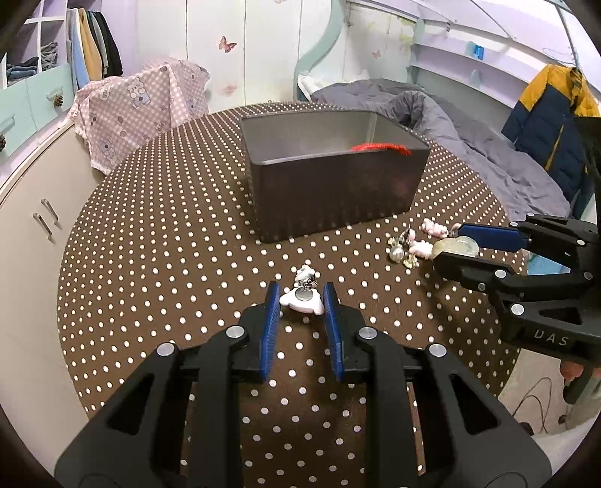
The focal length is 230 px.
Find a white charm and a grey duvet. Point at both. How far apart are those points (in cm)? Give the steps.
White charm: at (305, 300), depth ~ 11.7 cm
Grey duvet: at (476, 151), depth ~ 85.7 cm
Difference across the image ~ 96.8 cm
Depth difference = 85.7 - 11.7 = 74.0 cm
Total distance = sqrt(difference across the image**2 + depth difference**2) = sqrt(96.8**2 + 74.0**2) = 121.8 cm
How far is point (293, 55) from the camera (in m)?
1.29
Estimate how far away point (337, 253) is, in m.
0.17
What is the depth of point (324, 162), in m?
0.14
